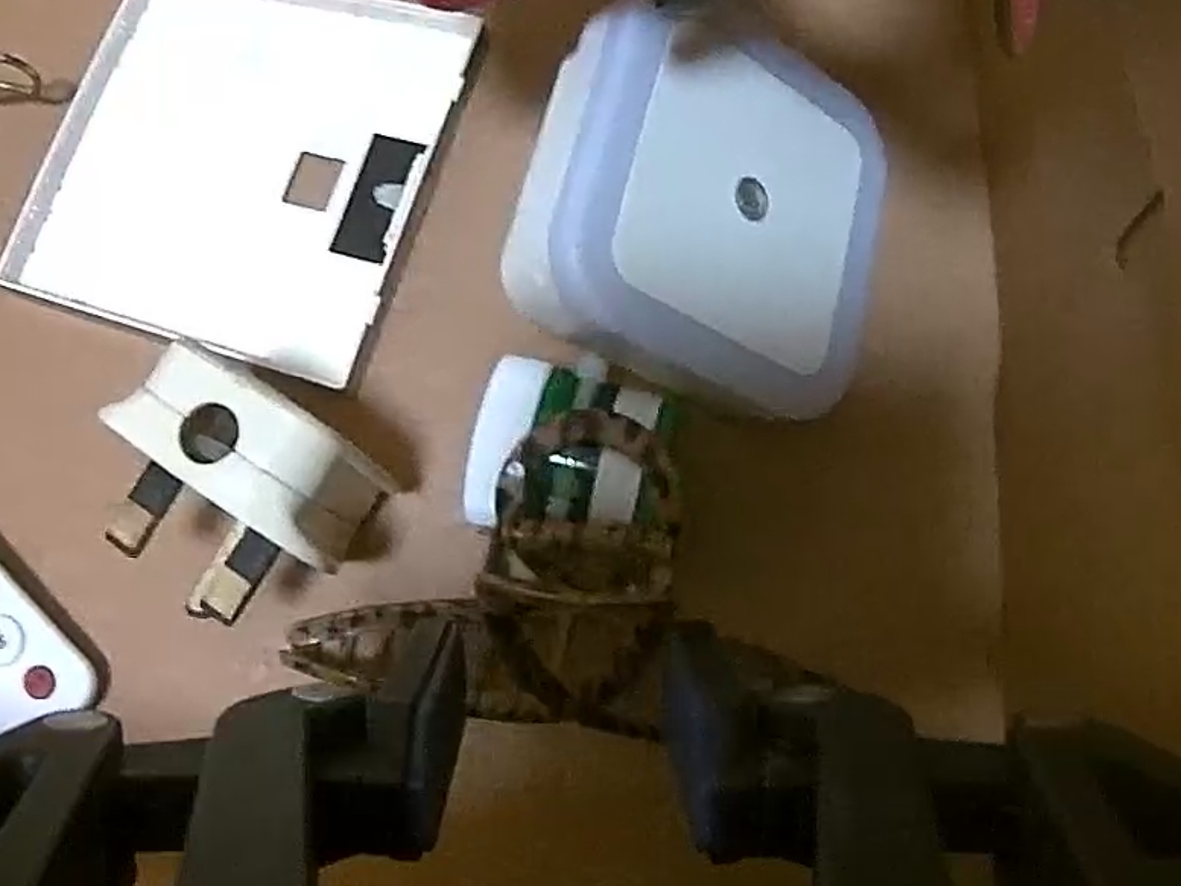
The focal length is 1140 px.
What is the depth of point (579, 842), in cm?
19.2
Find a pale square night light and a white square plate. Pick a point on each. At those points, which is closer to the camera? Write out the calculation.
Pale square night light: at (702, 225), depth ≈ 18.0 cm
White square plate: at (245, 163), depth ≈ 23.6 cm
Compare the depths: 18.0 < 23.6
Closer: pale square night light
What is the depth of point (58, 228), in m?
0.236
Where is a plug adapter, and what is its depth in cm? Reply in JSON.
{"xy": [245, 468], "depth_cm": 16.8}
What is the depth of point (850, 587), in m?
0.206
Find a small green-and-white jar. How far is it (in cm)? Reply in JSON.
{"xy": [611, 490], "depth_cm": 18.5}
